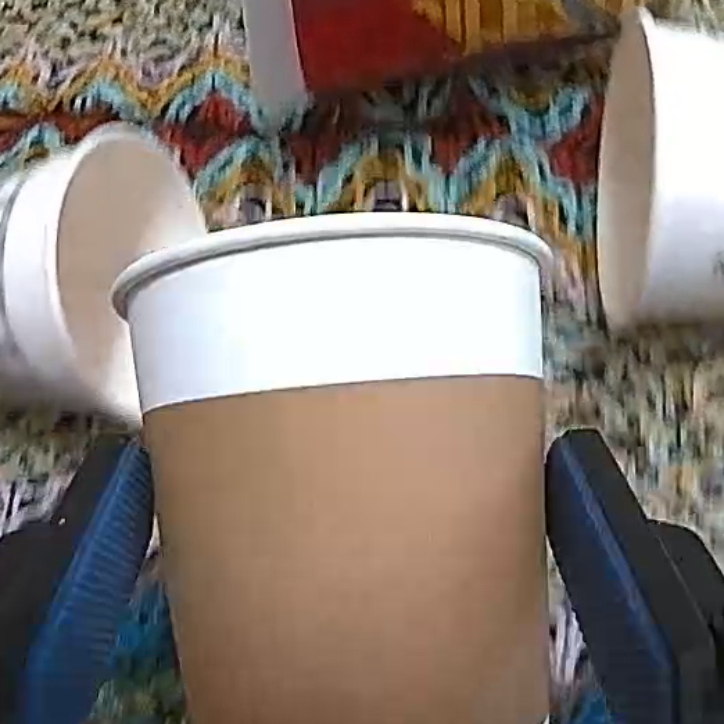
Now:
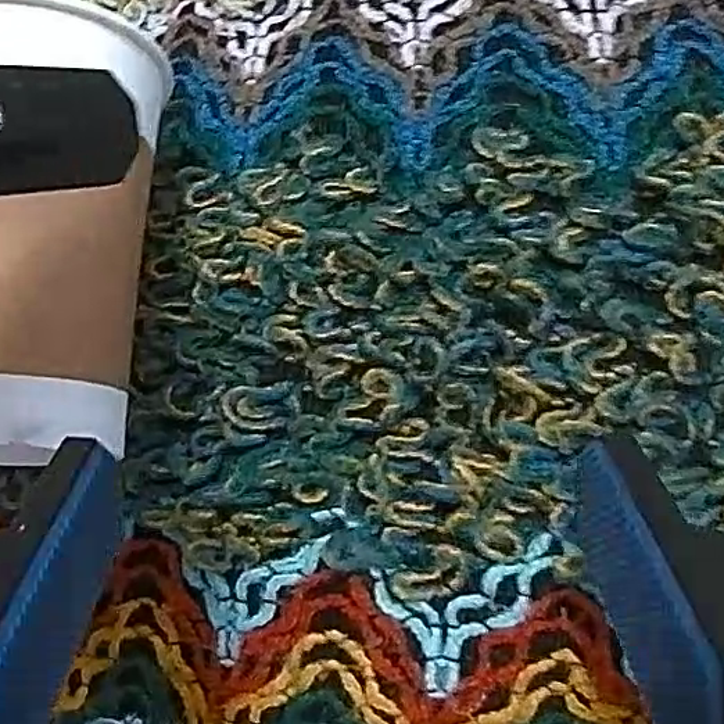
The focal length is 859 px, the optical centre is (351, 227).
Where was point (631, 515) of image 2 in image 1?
on the gripper
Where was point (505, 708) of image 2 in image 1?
out of view
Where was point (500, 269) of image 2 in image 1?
out of view
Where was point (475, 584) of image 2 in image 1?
out of view
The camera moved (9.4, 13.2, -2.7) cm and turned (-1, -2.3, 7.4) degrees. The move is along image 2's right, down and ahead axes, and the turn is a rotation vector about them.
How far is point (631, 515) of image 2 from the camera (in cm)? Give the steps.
Match in image 1: it moves with the camera, so can't triangulate
Depth by eye ≈ 9.6 cm
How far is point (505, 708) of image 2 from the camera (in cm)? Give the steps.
Match in image 1: out of view, so can't triangulate
Depth by eye ≈ 13.1 cm
